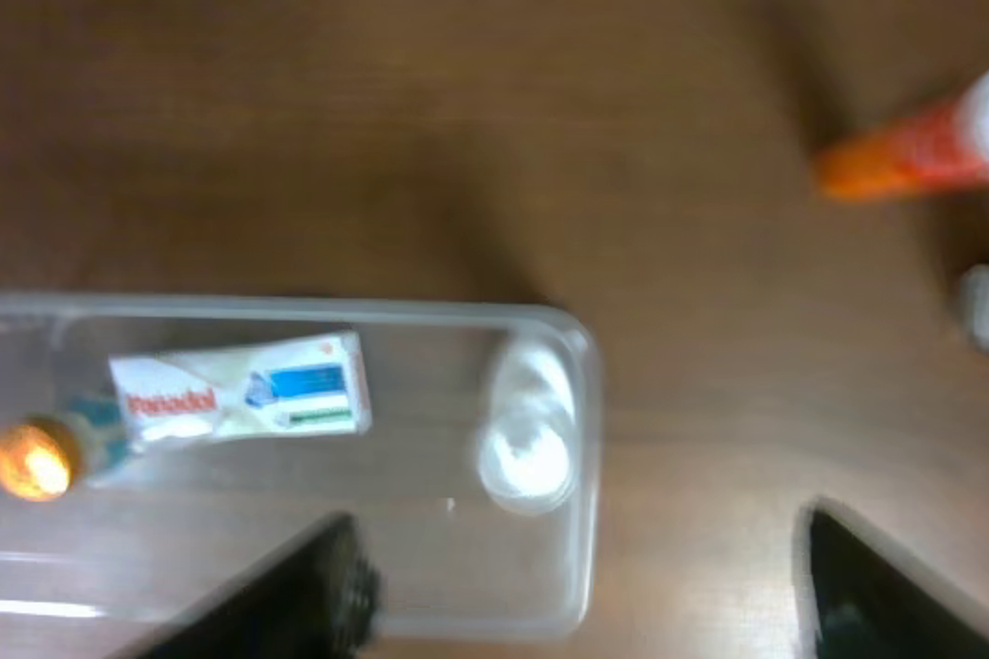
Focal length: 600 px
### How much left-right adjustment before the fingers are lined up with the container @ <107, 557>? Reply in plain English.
The left/right displacement of the container @ <107, 557> relative to the tool tip is 26.9 cm left.

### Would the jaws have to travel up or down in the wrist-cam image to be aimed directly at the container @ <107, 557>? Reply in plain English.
To point right at the container @ <107, 557>, the image-frame shift for the gripper is down.

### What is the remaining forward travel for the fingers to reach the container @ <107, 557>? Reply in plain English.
Along where the gripper points, the separation between its tips and the container @ <107, 557> is 18.7 cm.

